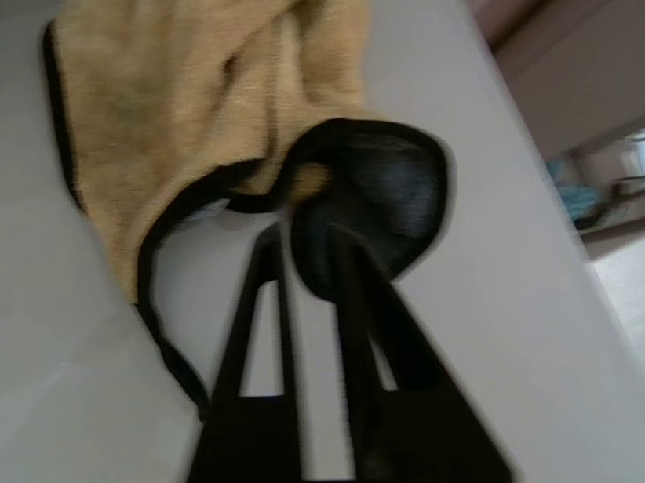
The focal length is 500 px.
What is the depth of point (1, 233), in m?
0.201
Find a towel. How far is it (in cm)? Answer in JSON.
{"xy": [210, 112], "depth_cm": 19.0}
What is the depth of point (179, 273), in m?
0.215
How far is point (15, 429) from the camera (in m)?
0.187
